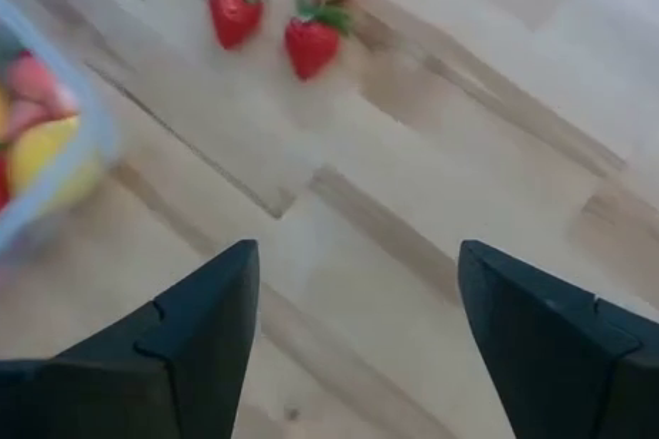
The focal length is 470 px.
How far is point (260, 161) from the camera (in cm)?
27.6
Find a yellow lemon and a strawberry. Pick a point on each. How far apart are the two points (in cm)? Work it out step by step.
Yellow lemon: pixel (46, 138), depth ~ 25.8 cm
Strawberry: pixel (315, 27), depth ~ 25.5 cm
Gap across the image ~ 16.3 cm
Depth gap = 25.8 - 25.5 = 0.3 cm
Straight-line distance = sqrt(gap across the image**2 + depth gap**2) = sqrt(16.3**2 + 0.3**2) = 16.3 cm
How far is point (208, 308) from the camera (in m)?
0.070
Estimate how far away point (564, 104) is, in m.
0.258
